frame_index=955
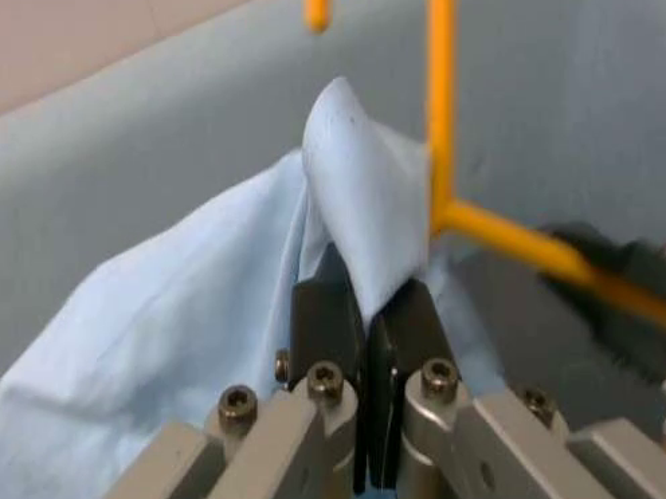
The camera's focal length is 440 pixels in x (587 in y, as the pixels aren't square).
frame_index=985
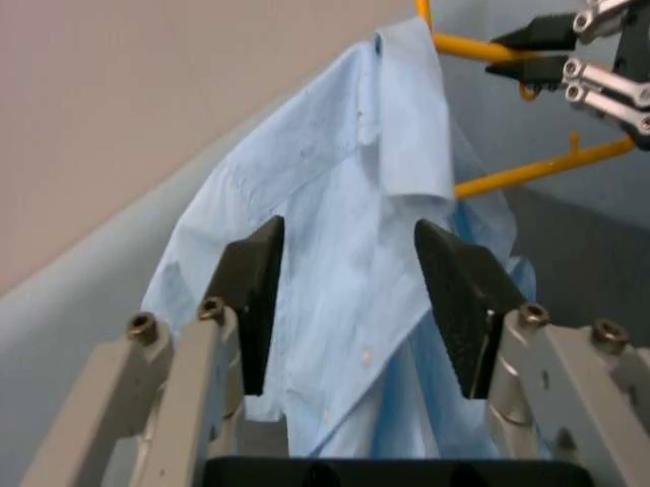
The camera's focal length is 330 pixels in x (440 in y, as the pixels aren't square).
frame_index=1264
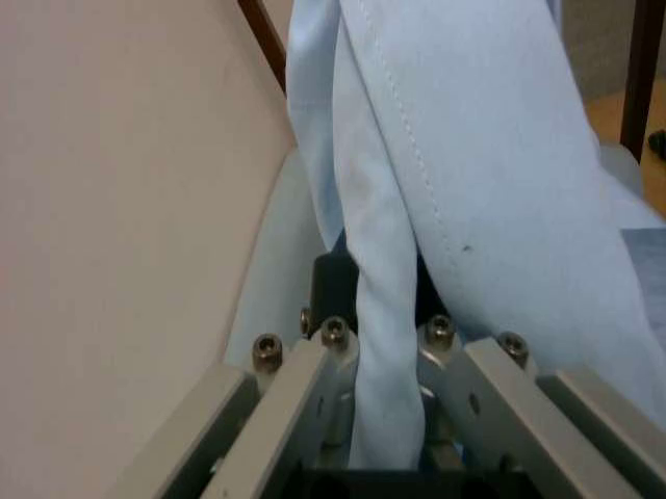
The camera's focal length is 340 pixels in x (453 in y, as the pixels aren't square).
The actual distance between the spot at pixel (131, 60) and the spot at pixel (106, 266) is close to 23.9 centimetres.
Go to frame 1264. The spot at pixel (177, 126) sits 54.2 centimetres from the camera.
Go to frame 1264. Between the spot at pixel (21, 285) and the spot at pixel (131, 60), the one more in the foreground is the spot at pixel (21, 285).
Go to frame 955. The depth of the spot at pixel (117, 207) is 53.8 centimetres.
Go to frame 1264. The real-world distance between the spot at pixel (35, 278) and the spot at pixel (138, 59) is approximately 28.2 centimetres.
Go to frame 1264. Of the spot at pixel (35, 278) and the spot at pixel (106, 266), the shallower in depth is the spot at pixel (35, 278).
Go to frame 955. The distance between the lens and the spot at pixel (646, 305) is 18.9 centimetres.
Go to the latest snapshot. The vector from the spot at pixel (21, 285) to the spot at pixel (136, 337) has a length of 12.5 centimetres.
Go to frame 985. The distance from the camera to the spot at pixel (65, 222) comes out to 53.5 centimetres.
